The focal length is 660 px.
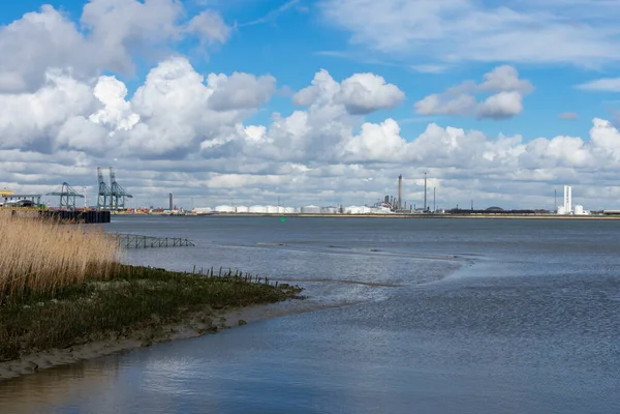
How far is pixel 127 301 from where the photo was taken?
24.2 meters

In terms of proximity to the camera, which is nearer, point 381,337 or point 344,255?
point 381,337

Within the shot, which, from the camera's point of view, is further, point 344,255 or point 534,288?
point 344,255

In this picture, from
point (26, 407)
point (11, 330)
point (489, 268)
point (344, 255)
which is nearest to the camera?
point (26, 407)

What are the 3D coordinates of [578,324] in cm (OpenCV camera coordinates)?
(1038, 454, 2569)

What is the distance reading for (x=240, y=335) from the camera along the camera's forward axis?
22.9m

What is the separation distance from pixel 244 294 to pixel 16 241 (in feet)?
33.3

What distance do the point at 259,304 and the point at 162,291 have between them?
14.4 feet

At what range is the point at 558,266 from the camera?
55281 mm

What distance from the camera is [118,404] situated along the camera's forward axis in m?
14.5

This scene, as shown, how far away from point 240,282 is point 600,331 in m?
16.8

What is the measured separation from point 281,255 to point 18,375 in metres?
50.6

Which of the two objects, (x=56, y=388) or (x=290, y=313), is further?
(x=290, y=313)

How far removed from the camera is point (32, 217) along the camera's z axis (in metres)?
30.2

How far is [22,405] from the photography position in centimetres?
1412

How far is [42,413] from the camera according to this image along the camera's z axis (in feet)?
44.8

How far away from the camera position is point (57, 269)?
84.3 feet

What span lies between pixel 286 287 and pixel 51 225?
12364mm

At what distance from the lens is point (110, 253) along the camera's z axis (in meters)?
30.5

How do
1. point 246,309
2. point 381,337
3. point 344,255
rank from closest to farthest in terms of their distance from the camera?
1. point 381,337
2. point 246,309
3. point 344,255

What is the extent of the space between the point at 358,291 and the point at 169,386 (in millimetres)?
21479

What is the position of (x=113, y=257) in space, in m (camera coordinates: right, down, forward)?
(-9.33, 2.38, 31.45)

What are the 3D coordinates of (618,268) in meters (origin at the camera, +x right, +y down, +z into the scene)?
(24.97, 4.98, 53.72)
